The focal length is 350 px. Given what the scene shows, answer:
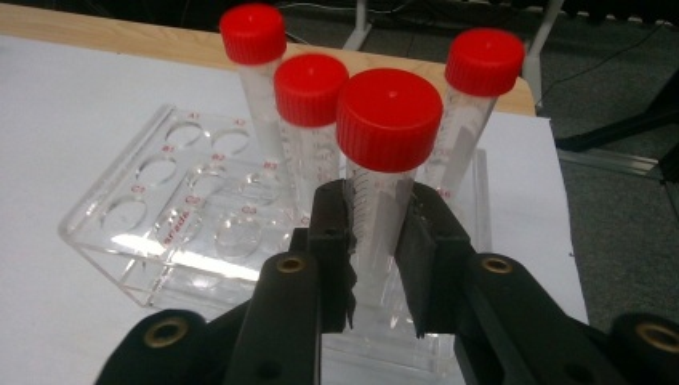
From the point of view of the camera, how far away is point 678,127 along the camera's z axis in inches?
46.62

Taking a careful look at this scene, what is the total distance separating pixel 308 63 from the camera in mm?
96

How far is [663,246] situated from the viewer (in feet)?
3.036

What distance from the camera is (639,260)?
89.8cm

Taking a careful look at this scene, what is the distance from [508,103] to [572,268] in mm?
182

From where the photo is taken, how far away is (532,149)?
0.254m

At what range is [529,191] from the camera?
0.753 feet

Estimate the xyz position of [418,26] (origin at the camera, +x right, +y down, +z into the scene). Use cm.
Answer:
(38.5, -79.6, 167.1)

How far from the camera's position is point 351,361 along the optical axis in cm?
16.5

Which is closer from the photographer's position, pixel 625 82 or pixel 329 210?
pixel 329 210

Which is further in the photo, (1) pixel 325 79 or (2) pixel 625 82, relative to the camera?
(2) pixel 625 82

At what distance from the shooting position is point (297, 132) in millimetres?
99

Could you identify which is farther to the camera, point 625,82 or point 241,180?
point 625,82

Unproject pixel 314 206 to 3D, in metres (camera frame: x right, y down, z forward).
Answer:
(-0.006, 0.004, 0.088)

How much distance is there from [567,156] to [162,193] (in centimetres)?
126.3

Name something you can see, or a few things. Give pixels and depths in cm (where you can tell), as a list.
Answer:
- red-capped tube [383,169]: 5.9 cm
- clear rack [151,241]

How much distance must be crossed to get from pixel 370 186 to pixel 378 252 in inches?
1.06

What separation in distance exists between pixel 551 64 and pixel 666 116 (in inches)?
24.21
